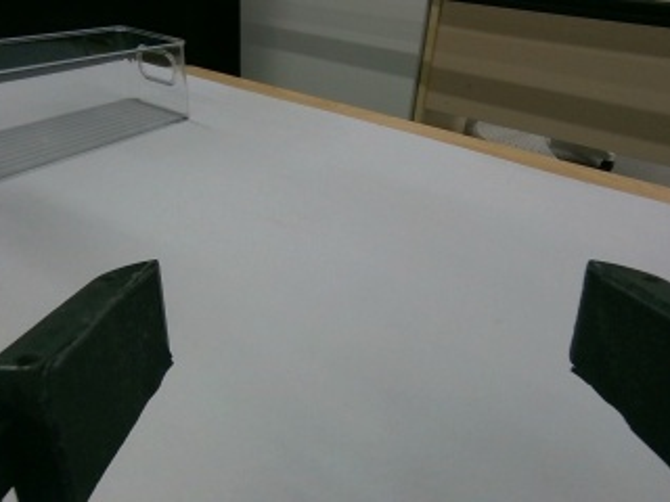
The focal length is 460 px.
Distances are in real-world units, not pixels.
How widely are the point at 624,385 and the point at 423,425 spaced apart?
115 millimetres

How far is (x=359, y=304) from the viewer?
24.5 centimetres

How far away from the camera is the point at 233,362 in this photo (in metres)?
0.208

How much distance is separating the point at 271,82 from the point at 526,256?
1.696m

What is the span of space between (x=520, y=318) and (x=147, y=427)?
0.614ft

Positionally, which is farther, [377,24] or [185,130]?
[377,24]

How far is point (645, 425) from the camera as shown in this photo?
0.079m

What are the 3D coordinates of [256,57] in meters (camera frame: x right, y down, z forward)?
(-0.310, -0.764, 1.783)

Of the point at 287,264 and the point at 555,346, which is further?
the point at 287,264

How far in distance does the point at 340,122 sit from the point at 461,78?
1.126m

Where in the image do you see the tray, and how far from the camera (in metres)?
[30, 116], 0.338 metres

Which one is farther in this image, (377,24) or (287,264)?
(377,24)

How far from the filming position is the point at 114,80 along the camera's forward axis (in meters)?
0.381

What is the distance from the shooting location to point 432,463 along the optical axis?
173 mm

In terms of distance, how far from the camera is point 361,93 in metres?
1.612

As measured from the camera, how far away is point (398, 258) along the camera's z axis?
11.12 inches

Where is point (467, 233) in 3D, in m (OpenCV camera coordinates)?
(0.090, -0.012, 0.310)

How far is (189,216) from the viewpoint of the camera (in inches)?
12.13
